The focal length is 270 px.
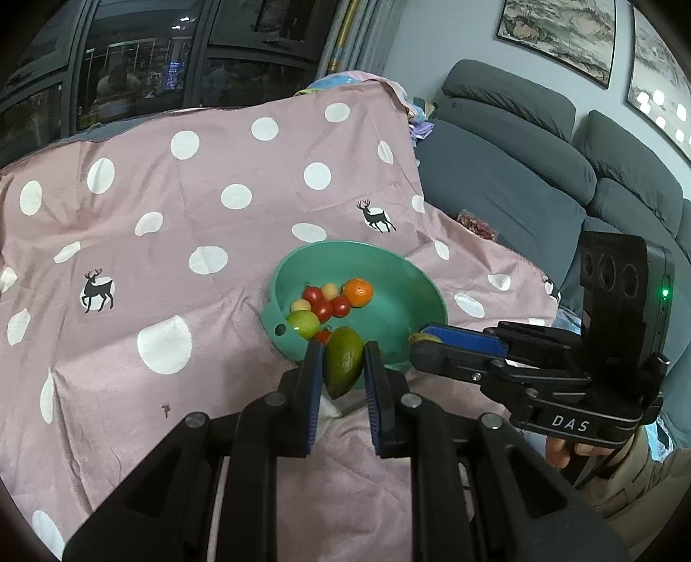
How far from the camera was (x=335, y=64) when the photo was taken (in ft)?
3.085

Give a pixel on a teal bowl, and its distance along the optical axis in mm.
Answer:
(341, 245), 368 mm

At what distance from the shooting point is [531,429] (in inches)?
3.22

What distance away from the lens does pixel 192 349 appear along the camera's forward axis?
26.0 centimetres

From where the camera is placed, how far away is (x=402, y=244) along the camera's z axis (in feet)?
1.967

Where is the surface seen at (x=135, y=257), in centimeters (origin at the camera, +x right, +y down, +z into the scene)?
(-35.5, -4.1, 34.1)

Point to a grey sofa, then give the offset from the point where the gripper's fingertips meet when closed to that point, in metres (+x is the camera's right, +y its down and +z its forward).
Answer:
(509, 173), offset (0.531, -0.388, 0.557)

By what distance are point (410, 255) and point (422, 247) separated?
70mm

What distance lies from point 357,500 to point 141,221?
0.570m

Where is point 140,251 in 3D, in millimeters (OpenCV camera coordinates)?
(-356, -53, 354)

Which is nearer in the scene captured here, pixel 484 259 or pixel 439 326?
pixel 439 326

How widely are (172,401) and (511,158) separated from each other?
1.062 metres

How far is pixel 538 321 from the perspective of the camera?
0.463 meters

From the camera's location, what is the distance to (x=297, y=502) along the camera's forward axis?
0.169 m

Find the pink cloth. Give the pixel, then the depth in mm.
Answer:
[194, 241], 403 mm

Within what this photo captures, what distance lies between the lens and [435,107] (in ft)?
3.175

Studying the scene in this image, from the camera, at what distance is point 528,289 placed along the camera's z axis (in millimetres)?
574

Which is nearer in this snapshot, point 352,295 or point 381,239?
point 352,295

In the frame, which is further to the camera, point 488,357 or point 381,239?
point 381,239

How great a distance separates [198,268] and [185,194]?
8.54 inches

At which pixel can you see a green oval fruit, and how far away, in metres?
(343, 367), 0.109 metres
